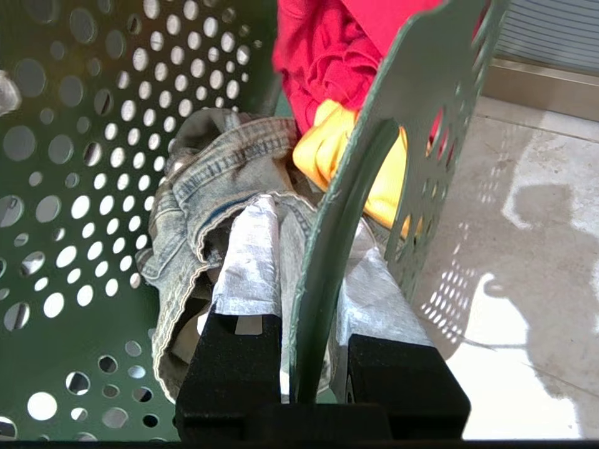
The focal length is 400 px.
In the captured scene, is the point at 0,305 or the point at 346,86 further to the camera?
the point at 346,86

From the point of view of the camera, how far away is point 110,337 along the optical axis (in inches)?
11.20

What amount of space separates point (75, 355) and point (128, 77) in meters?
0.20

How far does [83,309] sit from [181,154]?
135mm

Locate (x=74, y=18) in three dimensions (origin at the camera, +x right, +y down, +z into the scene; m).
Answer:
(-0.132, -0.121, 0.221)

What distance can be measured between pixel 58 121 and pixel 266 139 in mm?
152

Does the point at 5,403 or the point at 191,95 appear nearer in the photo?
the point at 5,403

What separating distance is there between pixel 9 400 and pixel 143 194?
15.7cm

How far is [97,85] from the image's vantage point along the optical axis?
0.25 meters

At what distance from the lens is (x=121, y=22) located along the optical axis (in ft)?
0.82

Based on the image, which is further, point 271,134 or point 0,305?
point 271,134

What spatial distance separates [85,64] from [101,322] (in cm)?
17.5

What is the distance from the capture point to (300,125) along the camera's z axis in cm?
34.8

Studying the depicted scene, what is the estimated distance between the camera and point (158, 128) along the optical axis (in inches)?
11.61

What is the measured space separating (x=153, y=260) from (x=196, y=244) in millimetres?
54

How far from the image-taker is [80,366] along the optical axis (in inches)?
10.39

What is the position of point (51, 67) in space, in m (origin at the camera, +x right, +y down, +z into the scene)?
(-0.144, -0.091, 0.218)

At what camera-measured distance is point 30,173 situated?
0.692ft

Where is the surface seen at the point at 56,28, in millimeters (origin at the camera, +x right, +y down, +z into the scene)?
(-138, -112, 214)

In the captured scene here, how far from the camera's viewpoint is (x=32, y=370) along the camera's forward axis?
0.23 m

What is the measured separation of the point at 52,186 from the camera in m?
0.22
